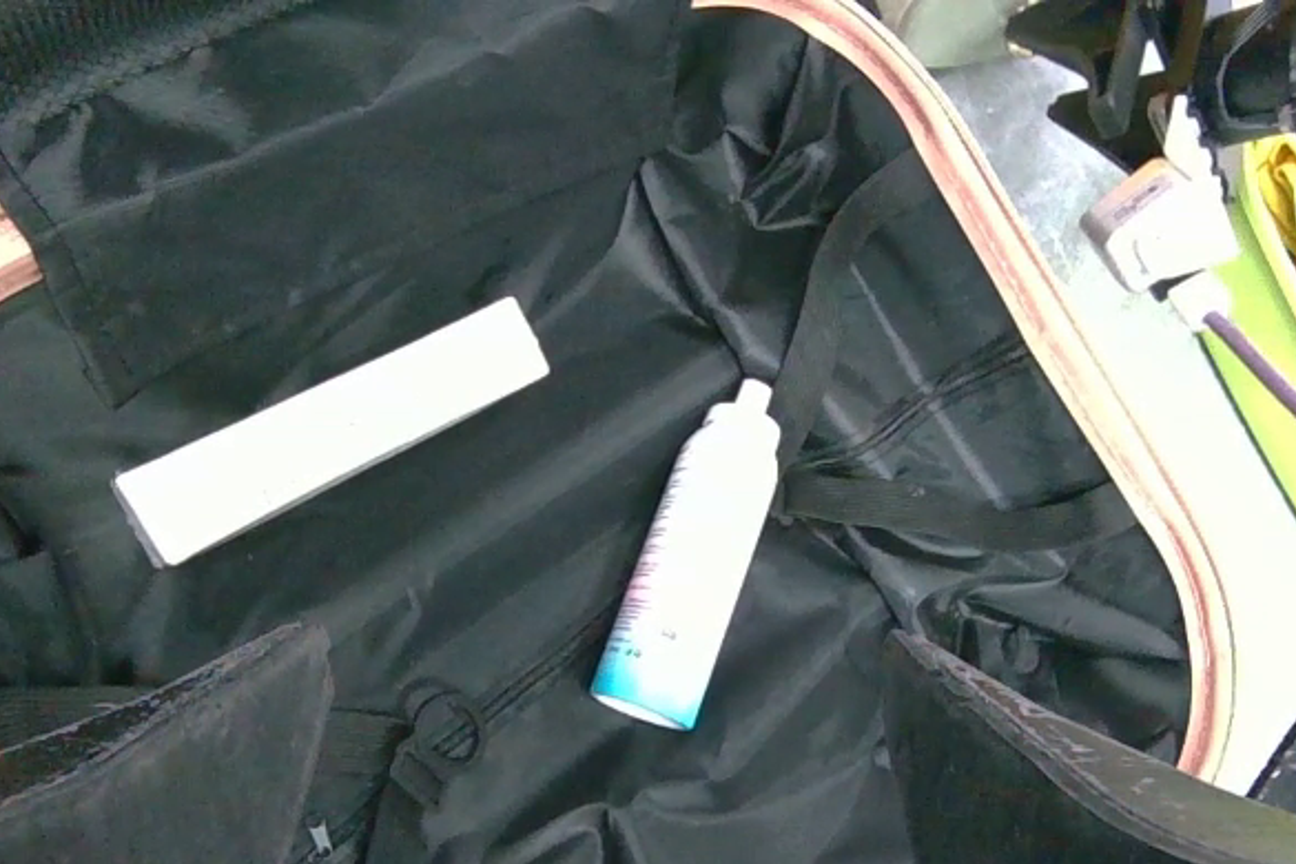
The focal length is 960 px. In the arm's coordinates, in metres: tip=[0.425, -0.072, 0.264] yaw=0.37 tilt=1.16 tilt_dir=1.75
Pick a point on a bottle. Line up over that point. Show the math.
Bottle: at (710, 515)
Where the gripper would land: (374, 712)
Offset right in the image ≈ 0.128 m
Offset up in the image ≈ 0.084 m
Image right, in the arm's axes = (cos(yaw), sin(yaw)) = (cos(0.37), sin(0.37)) = (0.932, 0.362)
Image up, in the arm's axes = (-sin(yaw), cos(yaw)) = (-0.362, 0.932)
Move = offset right * image right + offset up * image up = 0.128 * (0.932, 0.362) + 0.084 * (-0.362, 0.932) = (0.089, 0.125) m
Target = tip + move = (0.425, -0.072) + (0.089, 0.125) = (0.514, 0.053) m
Distance to move = sqrt(0.089^2 + 0.125^2) = 0.153 m
Lined up before the move (within 0.02 m)? 0.153 >= 0.02, so no
